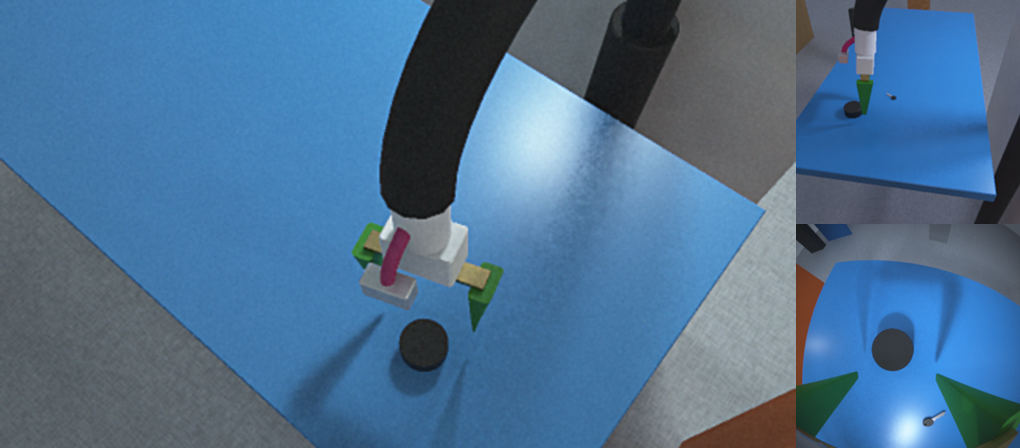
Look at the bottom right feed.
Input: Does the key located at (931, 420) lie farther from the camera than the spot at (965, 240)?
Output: Nope.
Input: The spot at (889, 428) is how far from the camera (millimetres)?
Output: About 142 millimetres.
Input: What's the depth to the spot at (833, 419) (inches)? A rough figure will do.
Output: About 6 inches.
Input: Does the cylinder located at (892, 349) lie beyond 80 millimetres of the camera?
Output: Yep.
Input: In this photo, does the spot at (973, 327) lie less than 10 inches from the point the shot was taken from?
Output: Yep.
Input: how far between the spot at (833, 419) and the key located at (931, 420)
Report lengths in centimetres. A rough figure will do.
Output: About 21 centimetres.
